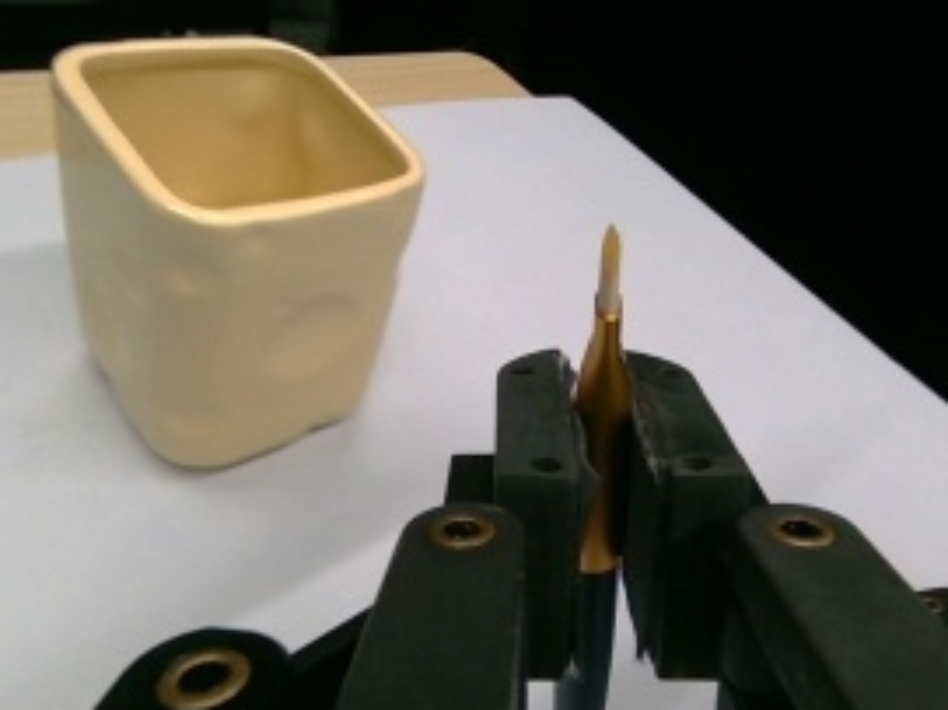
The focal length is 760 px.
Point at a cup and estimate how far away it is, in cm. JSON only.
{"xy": [239, 180], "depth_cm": 26.3}
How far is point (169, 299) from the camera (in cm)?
19.7
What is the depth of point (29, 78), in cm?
39.5
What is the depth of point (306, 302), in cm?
21.8
